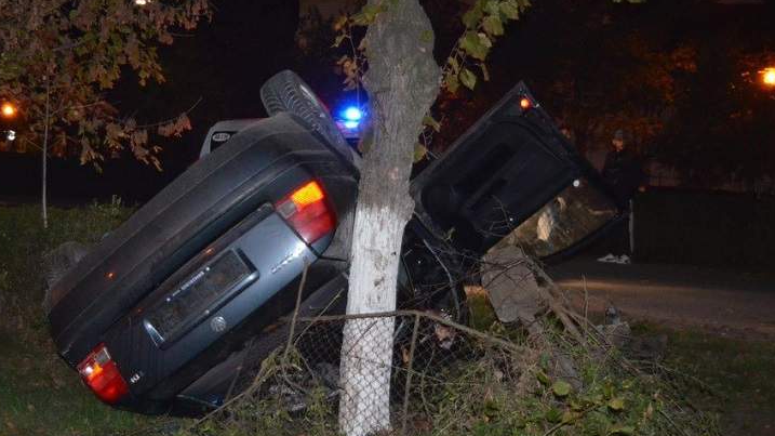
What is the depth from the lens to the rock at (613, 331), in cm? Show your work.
Edge pixels: (596, 329), (630, 329)
Real size across the view ~ 21.5 cm
Size in pixels = 630 - 596 = 34 px
Focal length ~ 1170 px
Distance from the camera = focal length * real size / size in pixels = 1170 * 21.5 / 34 = 739.9 cm
